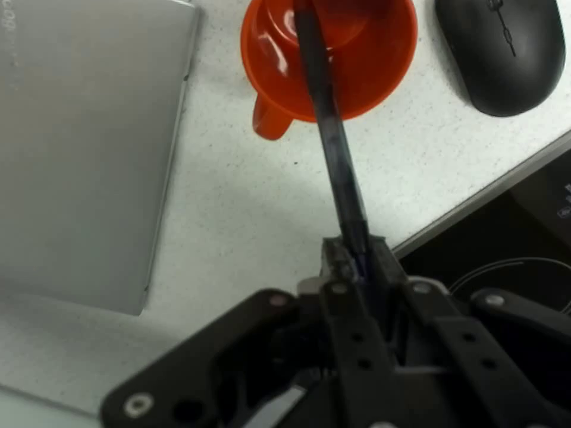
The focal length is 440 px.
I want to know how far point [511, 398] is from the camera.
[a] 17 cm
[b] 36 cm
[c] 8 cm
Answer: [c]
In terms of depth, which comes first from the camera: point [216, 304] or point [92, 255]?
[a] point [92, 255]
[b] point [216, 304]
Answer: [a]
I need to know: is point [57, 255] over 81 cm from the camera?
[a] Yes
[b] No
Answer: [b]
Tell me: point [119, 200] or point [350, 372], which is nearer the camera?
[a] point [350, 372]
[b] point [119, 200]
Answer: [a]
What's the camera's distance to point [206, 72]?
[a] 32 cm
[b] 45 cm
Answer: [a]
